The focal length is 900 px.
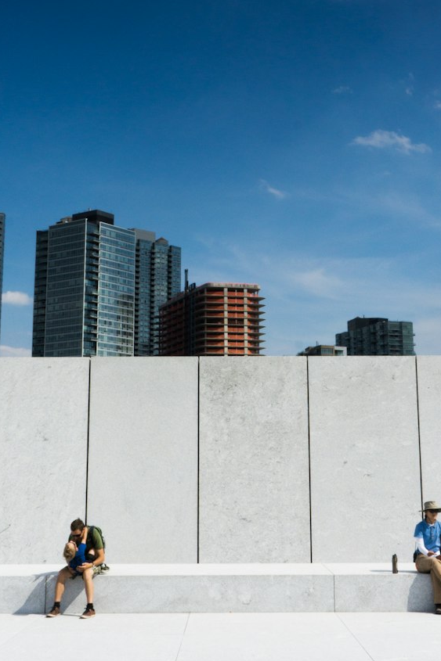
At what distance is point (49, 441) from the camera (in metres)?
12.9

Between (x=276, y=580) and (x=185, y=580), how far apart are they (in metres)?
1.03

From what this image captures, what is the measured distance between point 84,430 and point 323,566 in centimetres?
381

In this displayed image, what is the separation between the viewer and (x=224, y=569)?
10981mm

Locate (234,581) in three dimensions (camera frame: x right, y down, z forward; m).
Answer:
(0.16, 2.82, 10.43)

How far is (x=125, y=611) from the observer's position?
34.2 feet

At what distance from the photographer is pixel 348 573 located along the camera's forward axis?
10569mm

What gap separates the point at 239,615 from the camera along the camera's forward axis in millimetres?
10281

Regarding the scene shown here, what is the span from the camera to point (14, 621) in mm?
9949

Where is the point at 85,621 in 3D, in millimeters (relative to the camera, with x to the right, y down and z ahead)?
(-1445, 3106, 9970)

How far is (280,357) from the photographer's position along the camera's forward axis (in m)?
12.9

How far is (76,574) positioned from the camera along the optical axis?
33.7 feet

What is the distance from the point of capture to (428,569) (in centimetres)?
1032

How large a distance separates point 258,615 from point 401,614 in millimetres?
1594

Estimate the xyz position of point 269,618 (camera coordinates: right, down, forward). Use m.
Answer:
(0.54, 3.11, 10.09)
